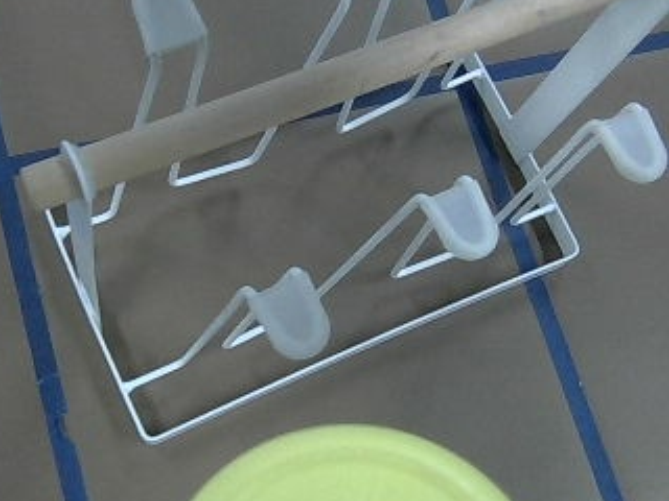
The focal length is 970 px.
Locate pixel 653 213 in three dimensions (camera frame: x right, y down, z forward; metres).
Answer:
(0.164, -0.018, 0.514)

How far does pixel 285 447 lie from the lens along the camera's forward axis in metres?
0.149

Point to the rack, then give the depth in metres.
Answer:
[310, 209], 0.478 metres

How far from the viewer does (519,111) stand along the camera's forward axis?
48.6 centimetres

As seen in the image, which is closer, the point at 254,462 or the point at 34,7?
the point at 254,462

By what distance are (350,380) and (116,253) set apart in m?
0.125

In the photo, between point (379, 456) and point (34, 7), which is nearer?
point (379, 456)

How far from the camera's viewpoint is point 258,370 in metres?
0.447

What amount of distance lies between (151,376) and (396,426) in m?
0.116

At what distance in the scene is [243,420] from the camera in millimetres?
438

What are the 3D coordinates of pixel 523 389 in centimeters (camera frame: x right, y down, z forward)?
(9.1, 6.7, 47.0)

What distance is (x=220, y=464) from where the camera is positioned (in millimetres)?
430

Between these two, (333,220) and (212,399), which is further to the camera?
(333,220)

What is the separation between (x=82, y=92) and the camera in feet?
1.560

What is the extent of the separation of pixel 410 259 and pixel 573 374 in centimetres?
9.7

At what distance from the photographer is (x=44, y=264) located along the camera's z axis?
0.445 metres

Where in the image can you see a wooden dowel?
(375, 65)

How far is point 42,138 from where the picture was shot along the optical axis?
464mm
